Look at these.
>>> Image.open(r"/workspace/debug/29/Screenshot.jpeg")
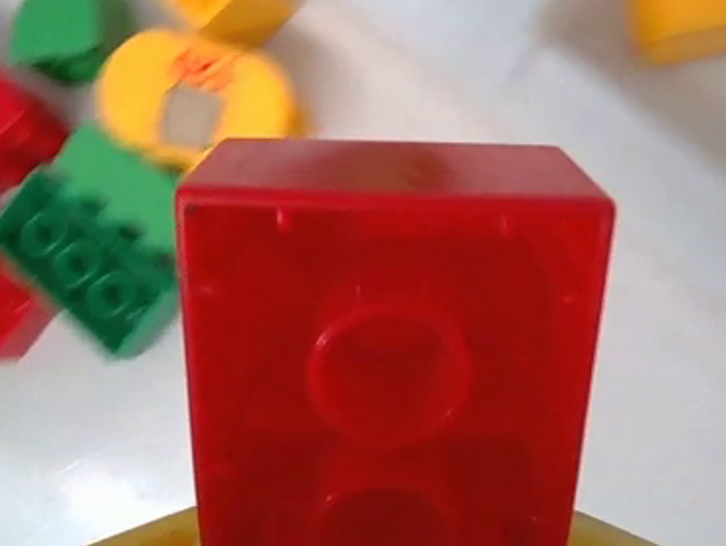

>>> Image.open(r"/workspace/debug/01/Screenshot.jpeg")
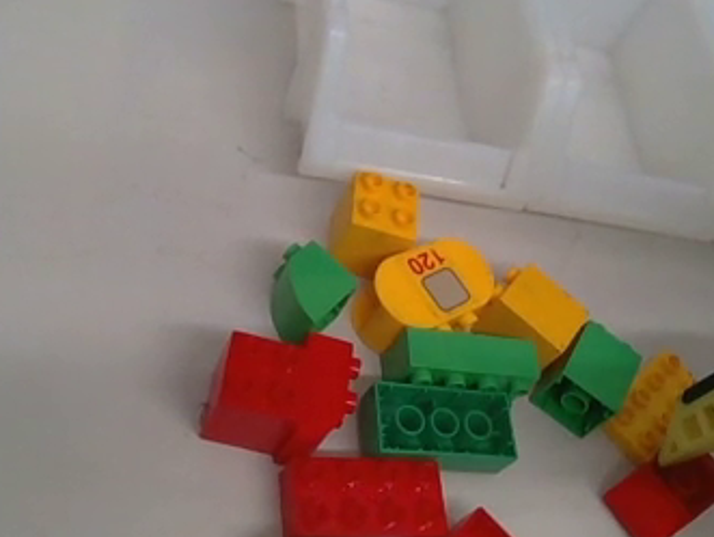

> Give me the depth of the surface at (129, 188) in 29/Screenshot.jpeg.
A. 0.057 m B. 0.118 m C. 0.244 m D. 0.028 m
C
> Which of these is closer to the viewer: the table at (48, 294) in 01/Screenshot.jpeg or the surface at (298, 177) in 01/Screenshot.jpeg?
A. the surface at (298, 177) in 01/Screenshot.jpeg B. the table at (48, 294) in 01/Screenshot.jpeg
B
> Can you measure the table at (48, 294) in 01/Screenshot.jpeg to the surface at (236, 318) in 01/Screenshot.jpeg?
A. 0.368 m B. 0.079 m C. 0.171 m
B
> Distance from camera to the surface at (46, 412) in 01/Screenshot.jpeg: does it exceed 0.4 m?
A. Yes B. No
B
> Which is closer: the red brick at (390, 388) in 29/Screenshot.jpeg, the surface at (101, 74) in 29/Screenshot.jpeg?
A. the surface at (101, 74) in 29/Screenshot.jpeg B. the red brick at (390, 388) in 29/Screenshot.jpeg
B
